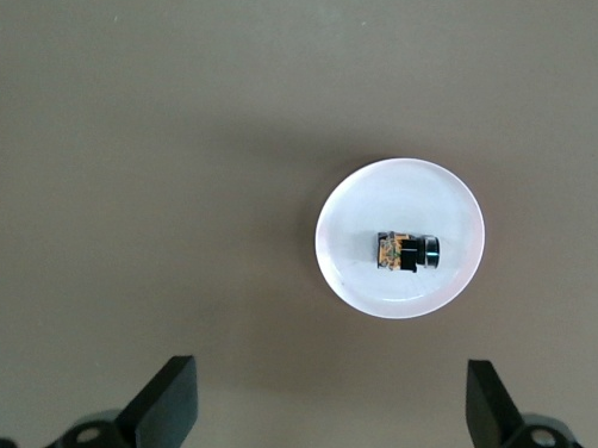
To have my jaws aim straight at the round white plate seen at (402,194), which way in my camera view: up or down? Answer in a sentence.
Go up to aim at the round white plate.
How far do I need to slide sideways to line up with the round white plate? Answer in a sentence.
My estimate is 5.3 centimeters right.
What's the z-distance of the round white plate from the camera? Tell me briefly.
Approximately 50.0 centimeters.
